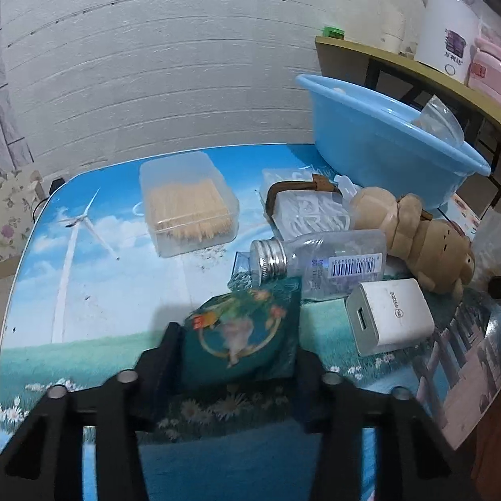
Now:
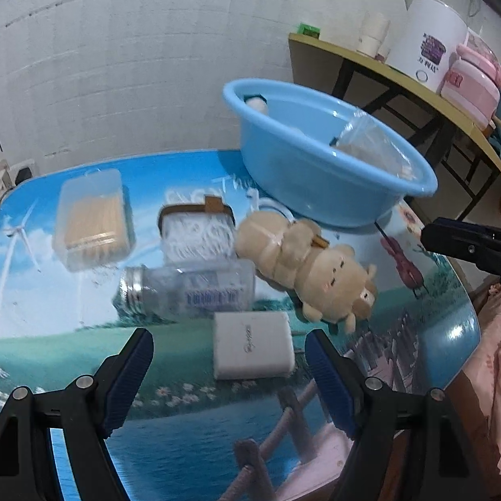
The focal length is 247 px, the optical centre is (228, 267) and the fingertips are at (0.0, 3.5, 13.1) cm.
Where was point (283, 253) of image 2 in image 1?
[401, 223]
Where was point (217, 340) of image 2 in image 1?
[371, 308]
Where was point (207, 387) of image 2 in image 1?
[353, 367]
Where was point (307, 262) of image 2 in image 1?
[420, 232]
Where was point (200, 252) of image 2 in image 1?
[319, 228]
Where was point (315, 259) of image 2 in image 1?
[427, 228]
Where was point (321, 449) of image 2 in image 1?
[449, 415]
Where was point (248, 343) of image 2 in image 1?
[397, 309]
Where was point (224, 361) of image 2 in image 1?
[382, 327]
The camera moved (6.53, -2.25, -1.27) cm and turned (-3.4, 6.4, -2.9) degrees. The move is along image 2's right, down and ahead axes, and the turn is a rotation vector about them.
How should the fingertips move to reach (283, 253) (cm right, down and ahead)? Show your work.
Same point in image 1: (401, 223)
Lens distortion: too large to triangulate
Depth by eye ~ 15.3 cm
Right of the camera = (x - centre x) * depth / focal length = (283 - 228) * 15.3 / 247 = 3.4 cm
Down from the camera = (y - centre y) * depth / focal length = (253 - 267) * 15.3 / 247 = -0.9 cm
Offset = (right, down, depth) - fingertips = (3.4, -0.9, 15.3) - (0.0, 3.5, 13.1) = (3.4, -4.4, 2.2) cm
Between the fingers? no
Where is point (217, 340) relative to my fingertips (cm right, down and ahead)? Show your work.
Same point in image 1: (371, 308)
Lens distortion: too large to triangulate
Depth by eye ~ 13.1 cm
Right of the camera = (x - centre x) * depth / focal length = (217 - 228) * 13.1 / 247 = -0.6 cm
Down from the camera = (y - centre y) * depth / focal length = (340 - 267) * 13.1 / 247 = 3.9 cm
Offset = (right, down, depth) - fingertips = (-0.6, 3.9, 13.1) - (0.0, 3.5, 13.1) = (-0.6, 0.4, 0.0) cm
Between the fingers? yes
